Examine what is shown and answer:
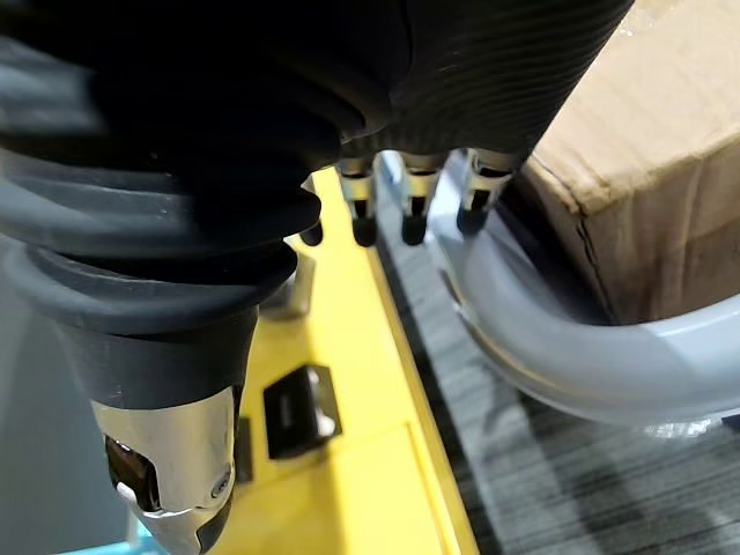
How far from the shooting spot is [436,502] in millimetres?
408

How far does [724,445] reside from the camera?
0.397 metres

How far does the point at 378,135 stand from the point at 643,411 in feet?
0.374

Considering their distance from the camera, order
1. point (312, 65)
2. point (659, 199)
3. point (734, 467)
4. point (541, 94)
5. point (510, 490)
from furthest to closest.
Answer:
point (510, 490) > point (734, 467) > point (659, 199) > point (541, 94) > point (312, 65)

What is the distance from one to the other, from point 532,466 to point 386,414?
0.801ft

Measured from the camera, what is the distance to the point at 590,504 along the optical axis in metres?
0.457

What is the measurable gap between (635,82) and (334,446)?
1.539 feet

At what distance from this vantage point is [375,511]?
0.412 meters

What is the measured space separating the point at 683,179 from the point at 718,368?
0.057m

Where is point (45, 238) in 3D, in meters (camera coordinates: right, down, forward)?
(-0.042, -0.007, 0.046)

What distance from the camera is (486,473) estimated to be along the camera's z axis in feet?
1.757

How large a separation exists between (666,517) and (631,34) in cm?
54.3

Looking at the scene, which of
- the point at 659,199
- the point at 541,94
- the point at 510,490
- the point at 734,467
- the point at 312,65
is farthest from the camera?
the point at 510,490

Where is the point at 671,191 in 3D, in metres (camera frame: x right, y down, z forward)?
(0.097, -0.031, 0.109)

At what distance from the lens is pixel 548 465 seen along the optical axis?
49.3 cm

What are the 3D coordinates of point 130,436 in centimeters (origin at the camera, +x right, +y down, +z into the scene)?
(-4.4, 2.8, 6.6)

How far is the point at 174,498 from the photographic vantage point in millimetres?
77

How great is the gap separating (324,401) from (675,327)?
17.04 inches

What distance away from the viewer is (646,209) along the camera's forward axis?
0.113 m

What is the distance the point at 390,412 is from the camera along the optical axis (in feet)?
1.440

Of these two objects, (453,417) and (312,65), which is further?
(453,417)

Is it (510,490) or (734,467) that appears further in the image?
(510,490)

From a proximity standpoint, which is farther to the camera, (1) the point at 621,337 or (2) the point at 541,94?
(1) the point at 621,337
